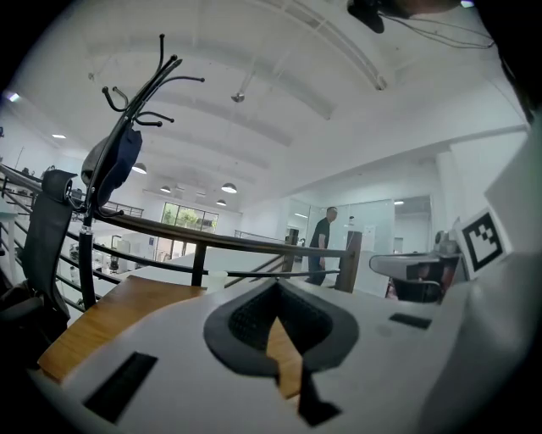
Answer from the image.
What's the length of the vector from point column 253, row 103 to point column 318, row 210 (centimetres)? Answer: ~379.9 cm.
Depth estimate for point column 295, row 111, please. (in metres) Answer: ~2.301 m.
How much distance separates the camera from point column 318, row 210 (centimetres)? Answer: ~448.9 cm.
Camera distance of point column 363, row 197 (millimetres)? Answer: ~2997 mm.
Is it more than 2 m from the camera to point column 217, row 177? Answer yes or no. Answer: Yes.
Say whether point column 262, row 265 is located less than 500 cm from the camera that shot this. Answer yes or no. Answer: Yes.
